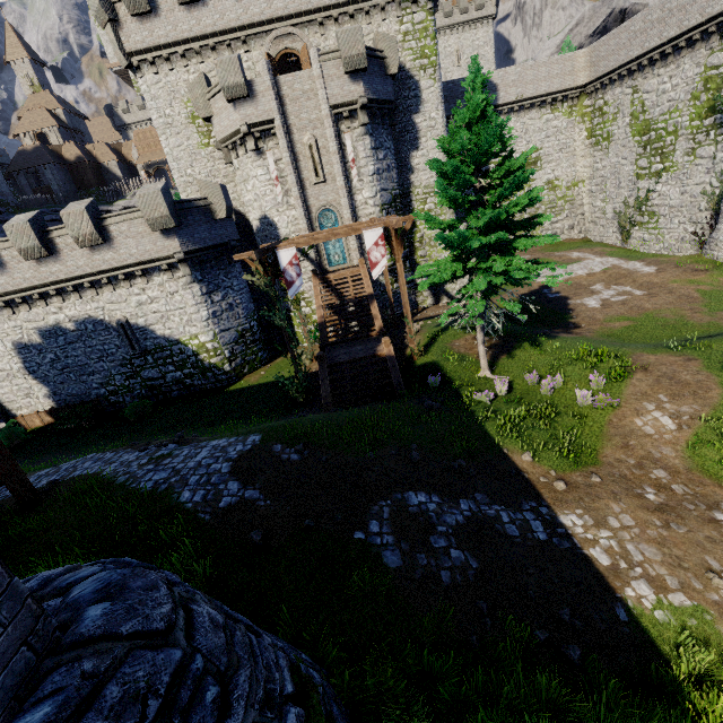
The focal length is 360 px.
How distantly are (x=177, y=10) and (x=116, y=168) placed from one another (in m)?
46.9

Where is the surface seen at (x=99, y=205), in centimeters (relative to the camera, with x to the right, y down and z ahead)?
(-3755, -2247, 5191)

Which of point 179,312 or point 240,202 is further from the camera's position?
point 240,202

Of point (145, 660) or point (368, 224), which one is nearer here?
point (145, 660)

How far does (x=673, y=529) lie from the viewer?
8.30m

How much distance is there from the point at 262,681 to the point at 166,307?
2161 cm

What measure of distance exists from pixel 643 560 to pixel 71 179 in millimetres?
76694

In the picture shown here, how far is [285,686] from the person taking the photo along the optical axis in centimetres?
418

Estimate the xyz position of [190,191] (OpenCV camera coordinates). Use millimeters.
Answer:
(-12280, -12199, 25938)

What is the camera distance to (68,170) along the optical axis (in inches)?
2168

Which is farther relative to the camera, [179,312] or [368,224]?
[179,312]

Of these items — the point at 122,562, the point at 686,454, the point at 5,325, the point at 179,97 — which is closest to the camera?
the point at 122,562

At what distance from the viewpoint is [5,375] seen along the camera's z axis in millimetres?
22297

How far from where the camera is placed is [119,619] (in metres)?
2.93

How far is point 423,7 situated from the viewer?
23062mm

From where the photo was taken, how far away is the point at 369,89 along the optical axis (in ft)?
71.1

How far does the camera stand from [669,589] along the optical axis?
7.22 meters

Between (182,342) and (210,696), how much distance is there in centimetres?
2191

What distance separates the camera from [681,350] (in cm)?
1375

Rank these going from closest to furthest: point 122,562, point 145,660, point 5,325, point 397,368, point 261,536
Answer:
point 145,660, point 122,562, point 261,536, point 397,368, point 5,325

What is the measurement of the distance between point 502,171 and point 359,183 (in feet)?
41.9

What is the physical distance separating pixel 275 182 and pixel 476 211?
14.8 metres

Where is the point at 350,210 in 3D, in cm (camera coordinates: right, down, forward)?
(-70, -982, 2355)
